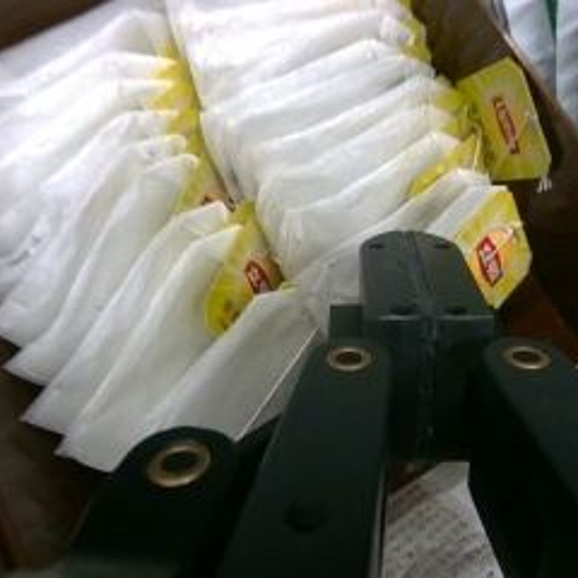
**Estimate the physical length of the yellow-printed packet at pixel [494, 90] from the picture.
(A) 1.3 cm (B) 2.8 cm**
(B) 2.8 cm

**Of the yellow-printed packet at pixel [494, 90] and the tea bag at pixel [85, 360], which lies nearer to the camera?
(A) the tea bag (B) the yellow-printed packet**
(A) the tea bag

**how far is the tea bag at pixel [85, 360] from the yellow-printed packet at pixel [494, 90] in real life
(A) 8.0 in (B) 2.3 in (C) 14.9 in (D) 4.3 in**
(D) 4.3 in

